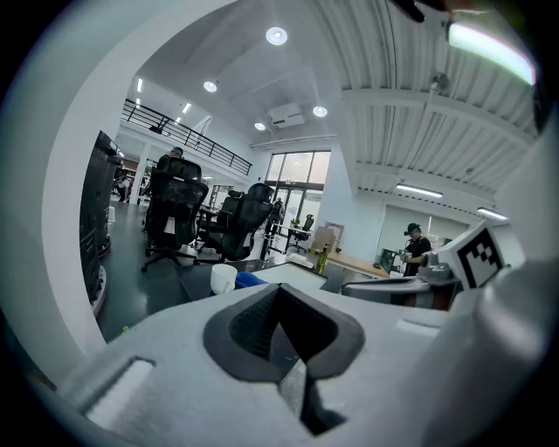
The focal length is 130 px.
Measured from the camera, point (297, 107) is 4.09 meters away.
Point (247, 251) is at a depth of 1.39 meters.
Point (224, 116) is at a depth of 4.79 meters.
